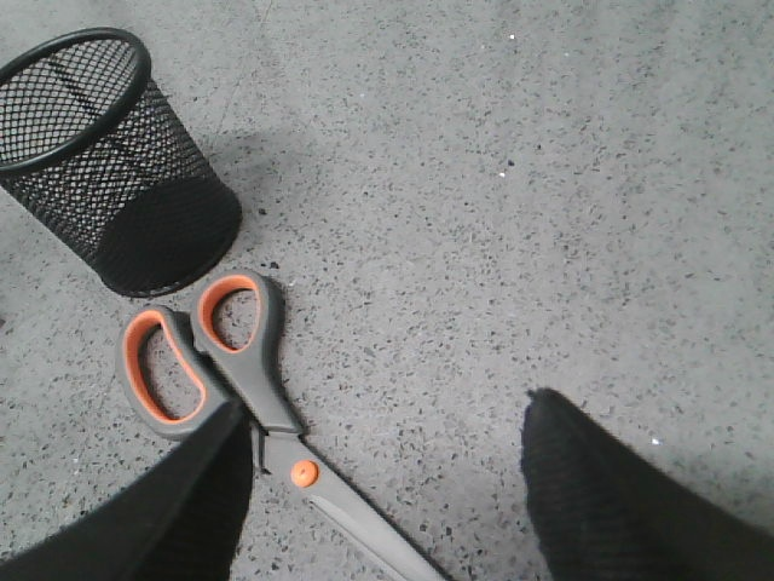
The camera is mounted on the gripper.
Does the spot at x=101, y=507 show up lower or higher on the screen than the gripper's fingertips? lower
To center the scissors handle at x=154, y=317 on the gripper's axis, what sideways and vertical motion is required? left by 4.3 inches / down by 1.8 inches
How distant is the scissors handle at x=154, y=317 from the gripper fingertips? 7.8 inches
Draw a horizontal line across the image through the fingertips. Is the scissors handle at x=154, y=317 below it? no
